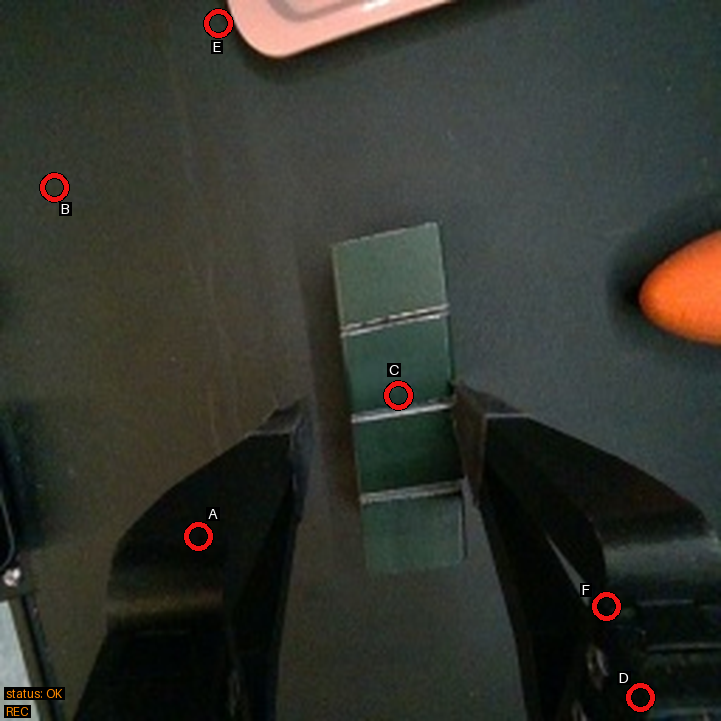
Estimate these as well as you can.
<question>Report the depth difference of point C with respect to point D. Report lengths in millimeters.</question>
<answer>about 91 millimeters</answer>
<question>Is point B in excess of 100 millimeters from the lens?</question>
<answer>yes</answer>
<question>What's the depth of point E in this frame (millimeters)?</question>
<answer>about 184 millimeters</answer>
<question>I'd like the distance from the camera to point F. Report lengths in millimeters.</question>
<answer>about 72 millimeters</answer>
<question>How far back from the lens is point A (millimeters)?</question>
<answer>about 77 millimeters</answer>
